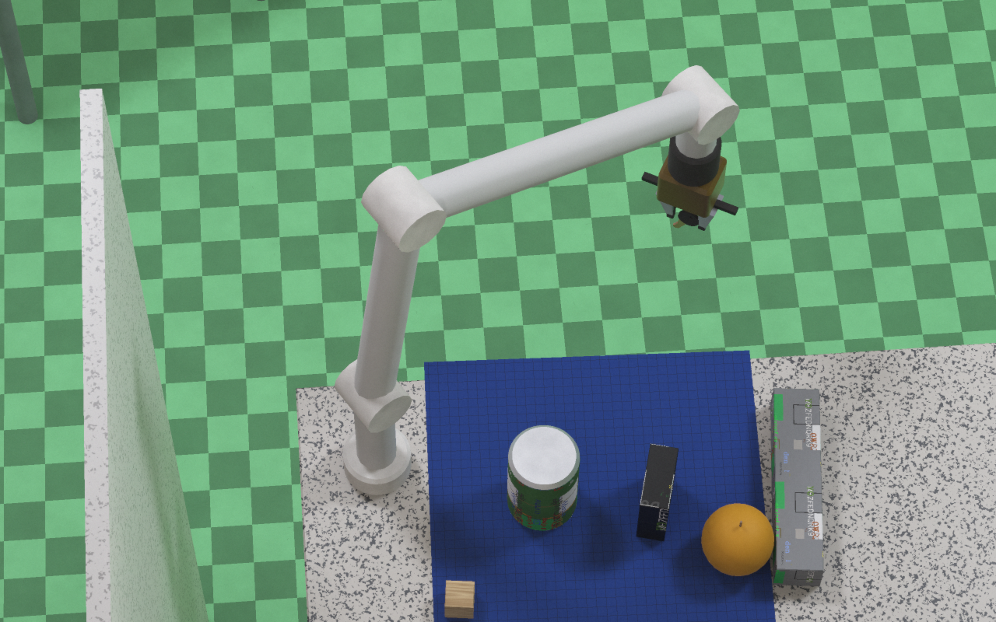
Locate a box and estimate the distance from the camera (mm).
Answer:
(657, 492), 3070 mm

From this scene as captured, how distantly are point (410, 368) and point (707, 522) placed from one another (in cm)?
94.1

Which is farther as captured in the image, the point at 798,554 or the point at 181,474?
the point at 181,474

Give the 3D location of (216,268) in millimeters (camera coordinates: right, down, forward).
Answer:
(-381, -57, 4029)

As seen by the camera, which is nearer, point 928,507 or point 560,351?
point 928,507

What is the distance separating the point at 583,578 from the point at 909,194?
1176 mm

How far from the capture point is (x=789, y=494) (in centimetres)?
311.5

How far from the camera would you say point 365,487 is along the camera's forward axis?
3141mm

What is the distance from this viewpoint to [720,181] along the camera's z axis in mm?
3122

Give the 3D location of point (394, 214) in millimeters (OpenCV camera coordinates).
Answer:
(-95, -89, 2725)

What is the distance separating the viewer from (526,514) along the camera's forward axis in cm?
310.7

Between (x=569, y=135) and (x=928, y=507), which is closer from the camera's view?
(x=569, y=135)

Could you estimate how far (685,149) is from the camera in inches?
119.97

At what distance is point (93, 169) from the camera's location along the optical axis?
2.651m

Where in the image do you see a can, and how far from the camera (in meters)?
[542, 477], 3.046 meters

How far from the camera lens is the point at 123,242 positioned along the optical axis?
9.254 ft

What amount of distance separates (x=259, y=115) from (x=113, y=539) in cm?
169.8

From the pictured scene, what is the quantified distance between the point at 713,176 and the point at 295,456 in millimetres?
995

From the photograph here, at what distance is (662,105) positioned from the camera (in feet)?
9.678
